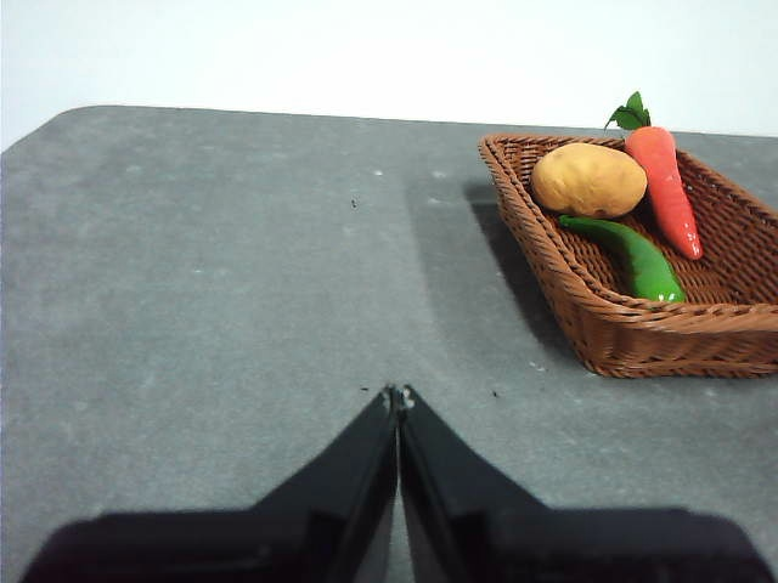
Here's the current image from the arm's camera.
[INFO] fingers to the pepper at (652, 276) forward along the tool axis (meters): 0.212
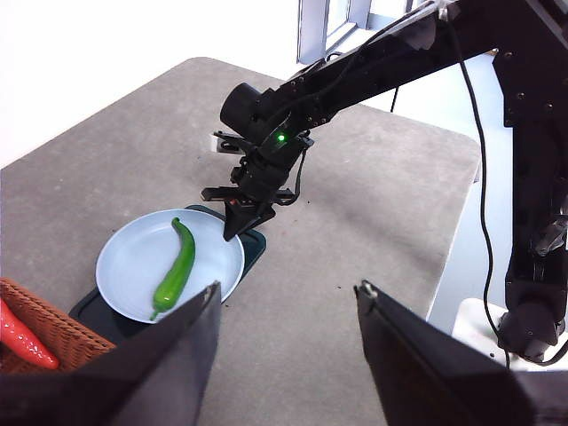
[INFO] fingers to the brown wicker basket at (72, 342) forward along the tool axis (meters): 0.270
